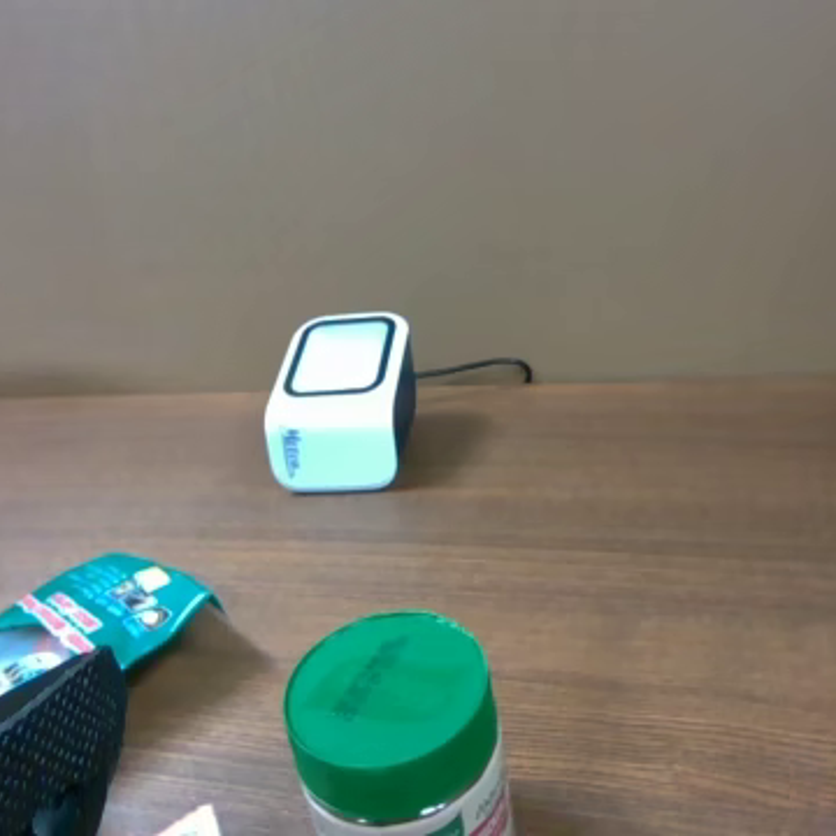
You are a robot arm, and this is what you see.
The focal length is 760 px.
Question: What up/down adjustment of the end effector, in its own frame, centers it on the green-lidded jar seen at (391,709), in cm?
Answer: down by 10.3 centimetres

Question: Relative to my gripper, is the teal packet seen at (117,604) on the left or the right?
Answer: left

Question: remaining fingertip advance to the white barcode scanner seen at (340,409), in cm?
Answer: 38.1 centimetres

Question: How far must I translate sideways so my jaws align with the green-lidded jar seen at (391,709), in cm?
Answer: left by 2.9 centimetres

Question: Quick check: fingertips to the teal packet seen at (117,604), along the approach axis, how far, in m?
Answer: 0.224 metres

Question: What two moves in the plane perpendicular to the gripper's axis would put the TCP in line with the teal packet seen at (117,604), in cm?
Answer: left by 18.3 centimetres, down by 16.7 centimetres

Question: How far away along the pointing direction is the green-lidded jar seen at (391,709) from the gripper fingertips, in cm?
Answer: 9.6 centimetres

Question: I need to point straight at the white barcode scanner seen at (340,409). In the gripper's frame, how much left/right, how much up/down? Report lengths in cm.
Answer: left by 9.8 centimetres, down by 13.2 centimetres

